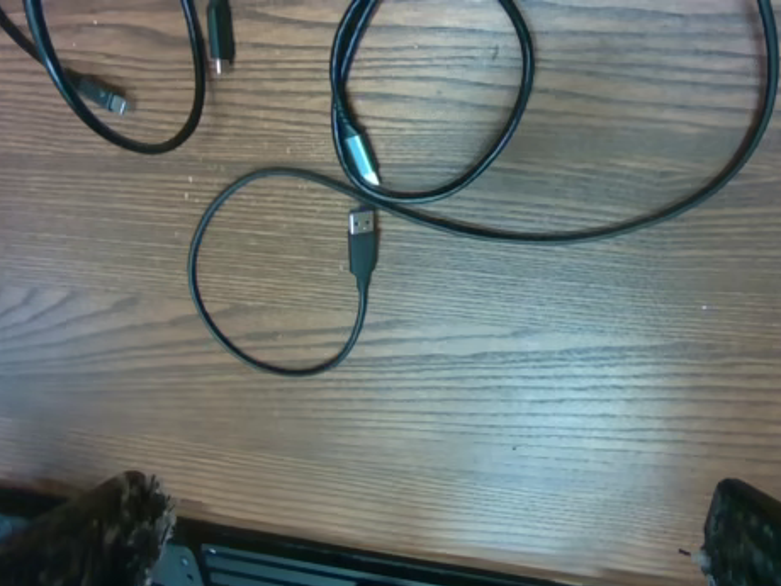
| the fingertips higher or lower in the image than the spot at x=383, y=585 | higher |
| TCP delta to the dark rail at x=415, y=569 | 0.021 m to the left, 0.279 m down and 0.217 m forward |
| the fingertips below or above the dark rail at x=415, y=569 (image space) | above |
